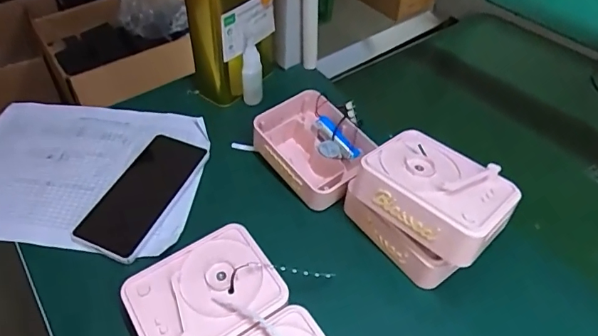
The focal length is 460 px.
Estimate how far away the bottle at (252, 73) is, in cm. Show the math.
Edges: (251, 42), (250, 105)
True size across the line of sight ≈ 8.5 cm
Size in pixels = √((251 - 250)² + (105 - 42)²) = 63 px
Depth = focal length × true size / size in pixels = 460 × 8.5 / 63 = 62.1 cm
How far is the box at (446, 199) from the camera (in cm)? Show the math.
Edges: (368, 152), (494, 239)
True size across the line of sight ≈ 14.4 cm
Size in pixels = √((494 - 368)² + (239 - 152)²) = 153 px
Depth = focal length × true size / size in pixels = 460 × 14.4 / 153 = 43.3 cm
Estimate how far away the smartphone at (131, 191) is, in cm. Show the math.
Edges: (176, 139), (99, 252)
True size across the line of sight ≈ 15.5 cm
Size in pixels = √((176 - 99)² + (252 - 139)²) = 137 px
Depth = focal length × true size / size in pixels = 460 × 15.5 / 137 = 52.0 cm
